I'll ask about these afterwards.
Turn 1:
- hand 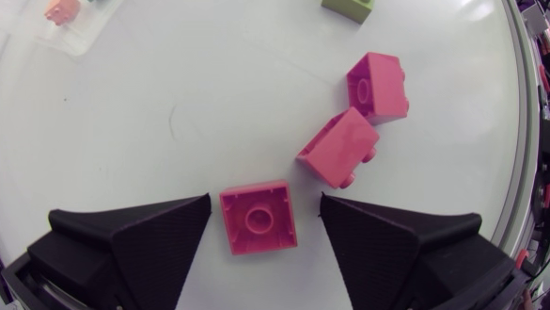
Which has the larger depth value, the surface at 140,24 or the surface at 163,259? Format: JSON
{"estimate": "surface at 140,24"}

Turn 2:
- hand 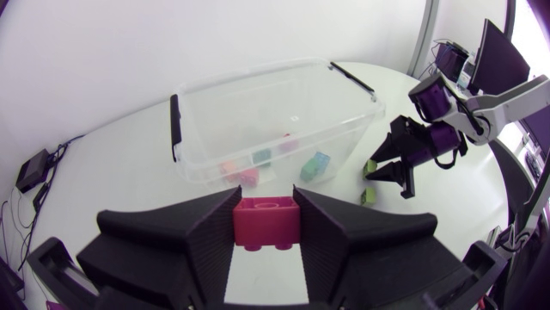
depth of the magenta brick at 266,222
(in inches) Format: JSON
{"estimate_in": 3.4}

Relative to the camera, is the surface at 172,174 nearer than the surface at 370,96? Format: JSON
{"estimate": false}

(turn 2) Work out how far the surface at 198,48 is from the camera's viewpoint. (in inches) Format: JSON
{"estimate_in": 20.5}

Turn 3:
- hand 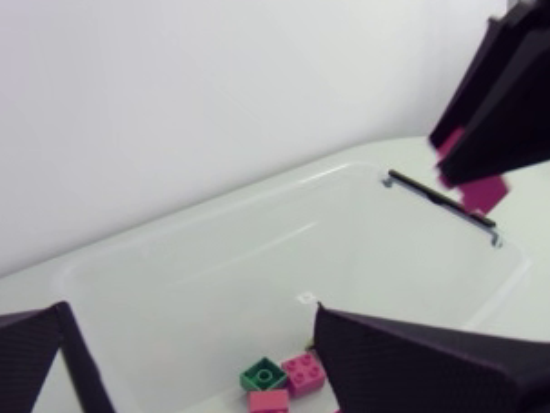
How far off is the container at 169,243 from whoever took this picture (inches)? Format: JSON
{"estimate_in": 10.8}

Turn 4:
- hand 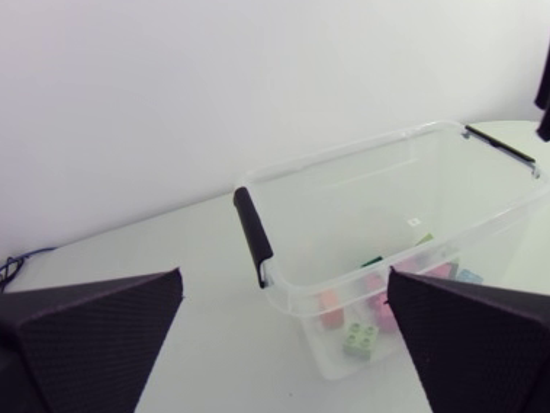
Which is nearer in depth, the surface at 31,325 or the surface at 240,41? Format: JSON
{"estimate": "surface at 31,325"}

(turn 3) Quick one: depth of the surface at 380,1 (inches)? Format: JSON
{"estimate_in": 30.6}

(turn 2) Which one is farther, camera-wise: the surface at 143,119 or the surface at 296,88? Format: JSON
{"estimate": "surface at 143,119"}

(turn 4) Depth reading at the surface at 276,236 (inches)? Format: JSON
{"estimate_in": 14.6}

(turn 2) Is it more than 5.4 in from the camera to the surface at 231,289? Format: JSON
{"estimate": true}

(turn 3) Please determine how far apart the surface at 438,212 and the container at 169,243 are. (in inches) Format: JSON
{"estimate_in": 8.1}

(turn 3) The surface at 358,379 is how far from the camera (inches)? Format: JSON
{"estimate_in": 3.4}

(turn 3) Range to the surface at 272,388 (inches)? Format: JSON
{"estimate_in": 13.3}

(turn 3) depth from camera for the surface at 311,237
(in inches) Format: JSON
{"estimate_in": 14.0}

